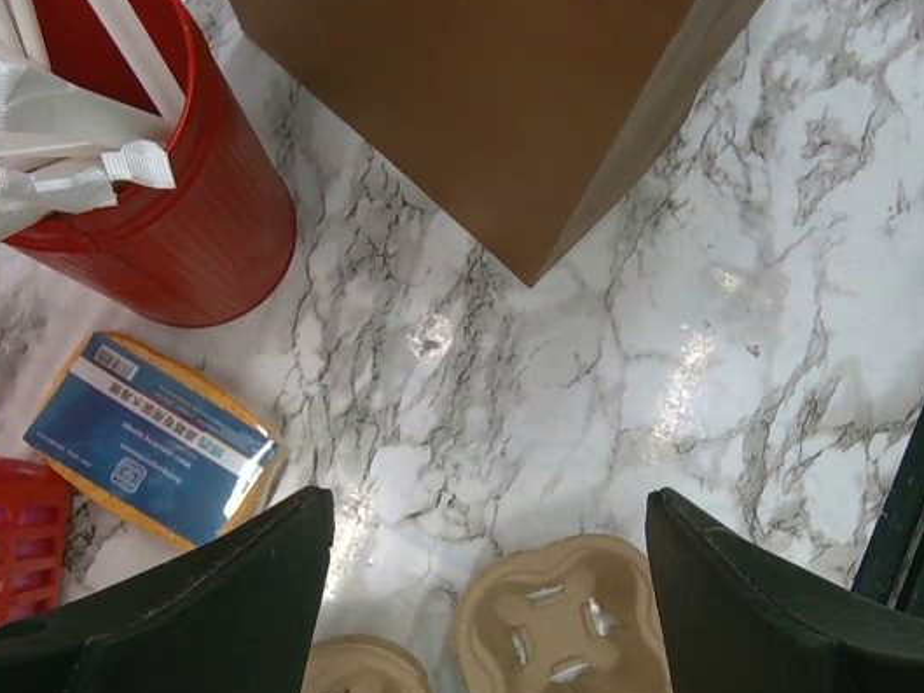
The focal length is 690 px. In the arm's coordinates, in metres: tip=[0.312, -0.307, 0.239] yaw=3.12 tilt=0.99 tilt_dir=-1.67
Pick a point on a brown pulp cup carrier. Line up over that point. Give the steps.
Brown pulp cup carrier: pixel (556, 627)
Where the gripper would land: (459, 500)
Offset right in the picture: about 0.052 m
Offset up in the picture: about -0.068 m
Picture right, in the arm's axes = (cos(yaw), sin(yaw)) = (cos(3.12), sin(3.12)) = (-1.000, 0.022)
Picture up, in the arm's axes = (-sin(yaw), cos(yaw)) = (-0.022, -1.000)
Move = offset right * picture right + offset up * picture up = 0.052 * (-1.000, 0.022) + (-0.068) * (-0.022, -1.000) = (-0.051, 0.069) m
Goal = tip + move = (0.312, -0.307) + (-0.051, 0.069) = (0.261, -0.238) m
Length of the move = sqrt((-0.051)^2 + 0.069^2) = 0.086 m
Lined up already (within 0.02 m)? 0.086 >= 0.02, so no
